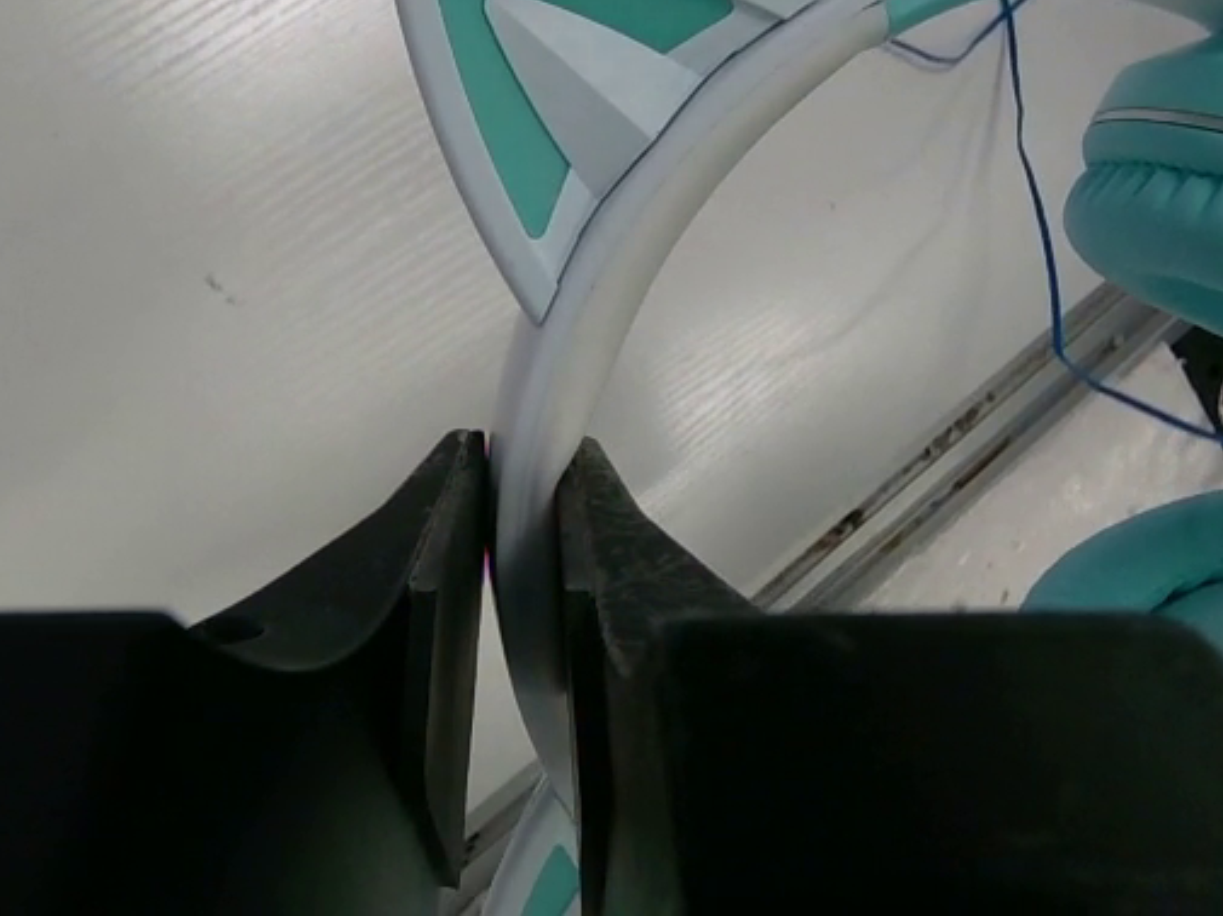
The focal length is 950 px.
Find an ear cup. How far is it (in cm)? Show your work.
Pixel: (1199, 214)
Endpoints: (1196, 47), (1196, 323)
Apparent span = 323 - 47 = 276 px
True span ≈ 3.9 cm
Distance from the camera = focal length * true span / apparent span = 950 * 3.9 / 276 = 13.4 cm
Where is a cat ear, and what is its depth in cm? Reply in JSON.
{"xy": [565, 30], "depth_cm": 11.2}
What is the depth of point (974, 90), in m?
0.361
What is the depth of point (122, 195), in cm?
27.5
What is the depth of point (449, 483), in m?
0.118
